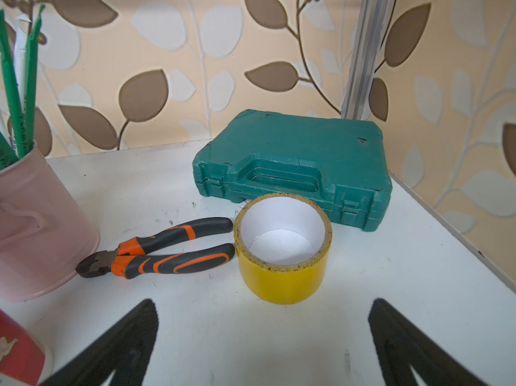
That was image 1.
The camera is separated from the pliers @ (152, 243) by 235 mm.
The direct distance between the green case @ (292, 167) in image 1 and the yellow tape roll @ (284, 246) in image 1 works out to 92 mm.
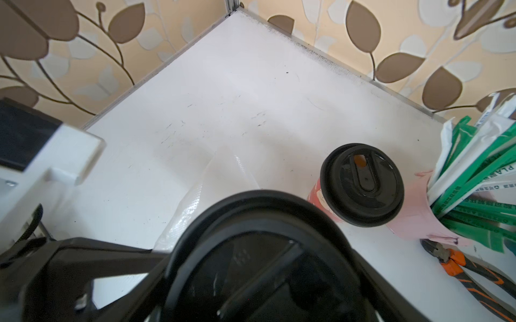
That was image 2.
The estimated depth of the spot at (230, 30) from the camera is 552 mm.
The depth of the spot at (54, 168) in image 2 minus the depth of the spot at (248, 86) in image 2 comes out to -372 mm.
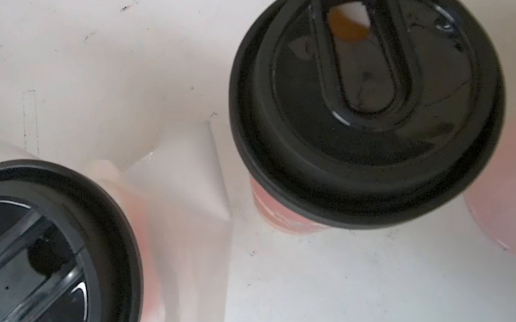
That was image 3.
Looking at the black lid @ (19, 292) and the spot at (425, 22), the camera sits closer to the black lid @ (19, 292).
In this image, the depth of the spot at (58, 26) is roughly 346 mm.
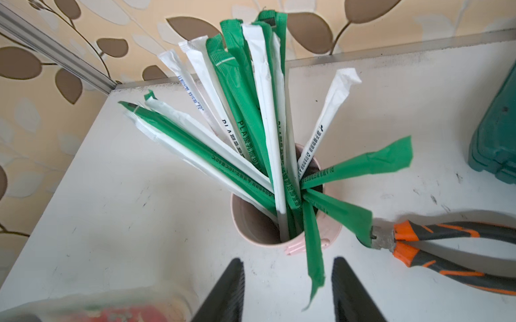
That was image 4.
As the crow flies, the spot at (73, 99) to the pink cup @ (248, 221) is 705 mm.
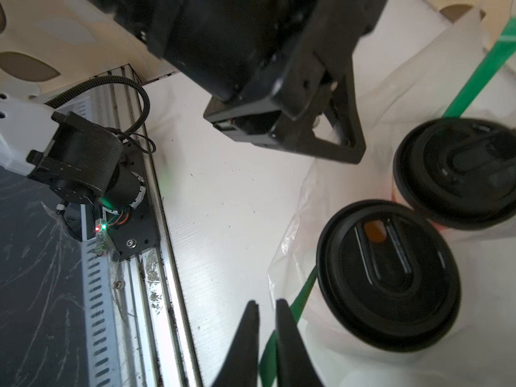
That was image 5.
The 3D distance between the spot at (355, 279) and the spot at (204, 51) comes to 144 mm.
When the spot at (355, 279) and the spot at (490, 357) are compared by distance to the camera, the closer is the spot at (355, 279).
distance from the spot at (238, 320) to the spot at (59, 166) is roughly 267 mm
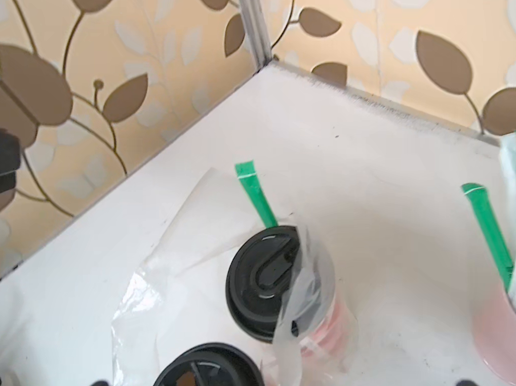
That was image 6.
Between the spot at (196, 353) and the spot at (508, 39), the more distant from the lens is the spot at (508, 39).
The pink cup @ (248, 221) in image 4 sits 229 mm from the camera.
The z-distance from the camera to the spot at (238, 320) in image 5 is 295 mm.
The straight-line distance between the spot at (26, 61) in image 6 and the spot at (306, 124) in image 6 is 460 mm.
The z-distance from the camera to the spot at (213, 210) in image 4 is 376 mm.
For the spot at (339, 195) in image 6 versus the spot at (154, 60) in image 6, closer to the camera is the spot at (339, 195) in image 6.
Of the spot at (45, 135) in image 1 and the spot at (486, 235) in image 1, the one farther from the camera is the spot at (45, 135) in image 1.
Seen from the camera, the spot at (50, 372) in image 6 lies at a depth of 461 mm.
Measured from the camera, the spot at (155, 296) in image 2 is 64 mm away.
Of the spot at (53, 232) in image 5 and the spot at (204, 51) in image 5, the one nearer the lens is the spot at (204, 51) in image 5.
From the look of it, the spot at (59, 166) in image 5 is 233 mm from the camera.
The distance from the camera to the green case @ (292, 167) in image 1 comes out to 270 mm.
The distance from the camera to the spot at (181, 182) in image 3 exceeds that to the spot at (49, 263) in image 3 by 181 mm.
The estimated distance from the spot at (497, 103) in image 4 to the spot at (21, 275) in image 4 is 842 mm.
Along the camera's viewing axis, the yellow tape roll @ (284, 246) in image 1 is 237 mm out.
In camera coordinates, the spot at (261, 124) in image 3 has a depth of 145 mm.
